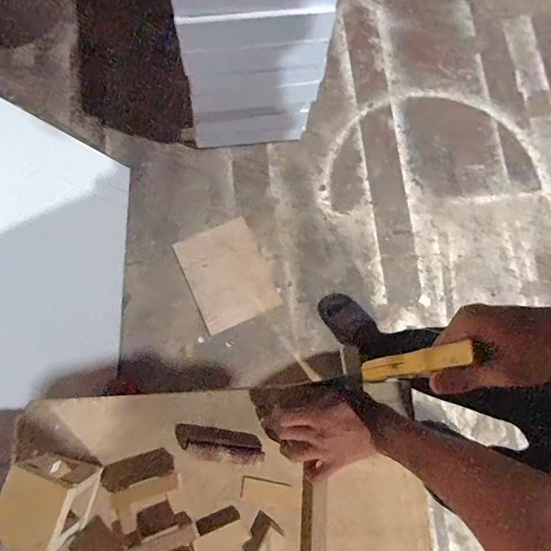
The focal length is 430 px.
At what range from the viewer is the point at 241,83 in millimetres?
1191

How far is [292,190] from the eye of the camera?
1.445 metres

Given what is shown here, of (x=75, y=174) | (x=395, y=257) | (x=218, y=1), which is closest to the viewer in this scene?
(x=218, y=1)

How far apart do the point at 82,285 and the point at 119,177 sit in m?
0.366

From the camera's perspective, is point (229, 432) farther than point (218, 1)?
No

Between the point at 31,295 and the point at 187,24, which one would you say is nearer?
the point at 187,24

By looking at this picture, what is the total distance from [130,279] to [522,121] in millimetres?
1418

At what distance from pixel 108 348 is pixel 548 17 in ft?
6.323

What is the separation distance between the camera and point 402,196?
56.84 inches

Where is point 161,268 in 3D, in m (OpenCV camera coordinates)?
(-0.359, -0.021, 1.354)

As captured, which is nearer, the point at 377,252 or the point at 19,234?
the point at 19,234

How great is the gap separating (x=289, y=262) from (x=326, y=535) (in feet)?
3.028

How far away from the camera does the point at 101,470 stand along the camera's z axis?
53.2 centimetres

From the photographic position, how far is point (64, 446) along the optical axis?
53.7 cm

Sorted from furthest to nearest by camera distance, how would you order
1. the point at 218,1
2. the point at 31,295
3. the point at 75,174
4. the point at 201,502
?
the point at 75,174, the point at 31,295, the point at 218,1, the point at 201,502

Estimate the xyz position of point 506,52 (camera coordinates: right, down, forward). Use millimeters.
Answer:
(824, -792, 1568)

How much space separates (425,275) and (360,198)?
1.079 feet

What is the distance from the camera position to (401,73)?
5.118 ft

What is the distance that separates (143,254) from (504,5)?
1586mm

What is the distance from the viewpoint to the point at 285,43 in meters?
1.053

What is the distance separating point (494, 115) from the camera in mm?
1504

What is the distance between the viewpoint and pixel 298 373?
50.14 inches

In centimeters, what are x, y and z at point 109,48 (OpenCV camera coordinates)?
(-59.2, -81.0, 158.2)
